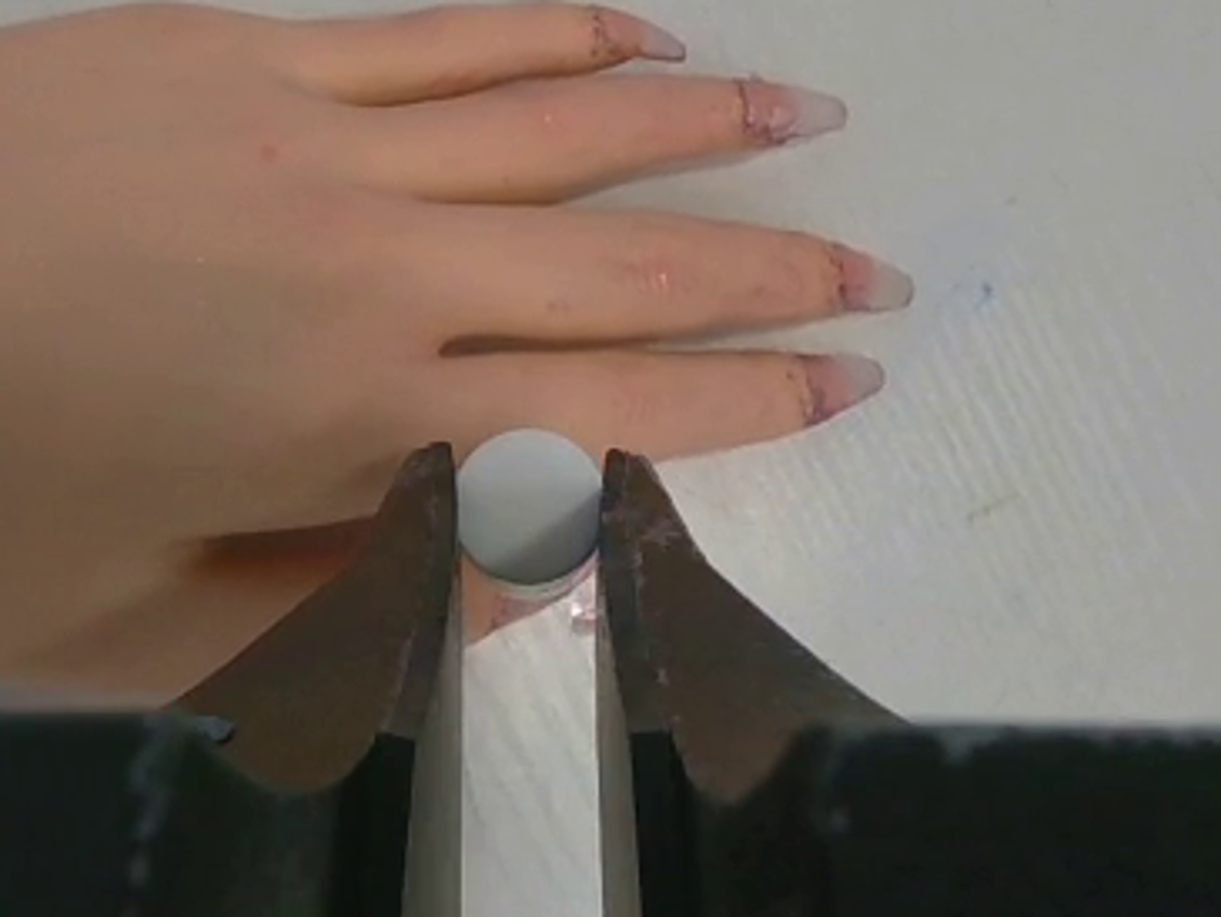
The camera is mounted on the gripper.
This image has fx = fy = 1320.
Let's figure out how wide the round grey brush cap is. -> 1.3 cm
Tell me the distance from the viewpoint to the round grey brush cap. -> 12.9 cm
